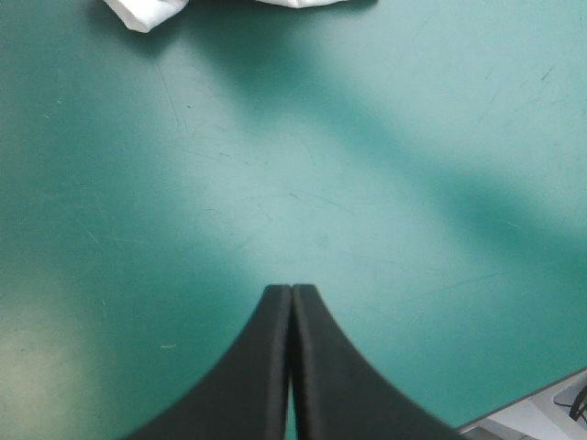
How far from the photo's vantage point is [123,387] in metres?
0.304

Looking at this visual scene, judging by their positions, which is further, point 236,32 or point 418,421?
point 236,32

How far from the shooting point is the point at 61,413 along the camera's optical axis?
0.296m

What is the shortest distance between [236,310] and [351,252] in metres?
0.094

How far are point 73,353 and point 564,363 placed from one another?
35.4cm

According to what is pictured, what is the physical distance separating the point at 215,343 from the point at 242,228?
8.1cm

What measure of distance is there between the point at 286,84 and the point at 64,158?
16.8 cm

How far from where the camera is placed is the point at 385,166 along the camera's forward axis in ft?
1.145

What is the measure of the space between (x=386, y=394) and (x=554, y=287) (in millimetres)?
344

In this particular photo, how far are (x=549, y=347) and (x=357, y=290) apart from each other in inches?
6.11

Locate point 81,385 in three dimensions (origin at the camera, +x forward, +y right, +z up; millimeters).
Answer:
(300, -137, -124)

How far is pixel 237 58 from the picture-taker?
1.131 ft

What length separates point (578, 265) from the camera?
360mm

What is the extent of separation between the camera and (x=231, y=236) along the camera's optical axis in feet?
1.072

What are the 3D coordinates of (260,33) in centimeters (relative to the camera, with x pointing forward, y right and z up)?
(35.0, -2.3, 12.6)

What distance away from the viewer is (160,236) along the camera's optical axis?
32.0 cm

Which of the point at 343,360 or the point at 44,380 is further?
the point at 44,380

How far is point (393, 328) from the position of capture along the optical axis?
0.333 meters

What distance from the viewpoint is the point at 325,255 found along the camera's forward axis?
1.095 feet

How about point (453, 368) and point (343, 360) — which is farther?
point (453, 368)

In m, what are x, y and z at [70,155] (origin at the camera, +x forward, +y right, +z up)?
(0.320, -0.153, 0.029)
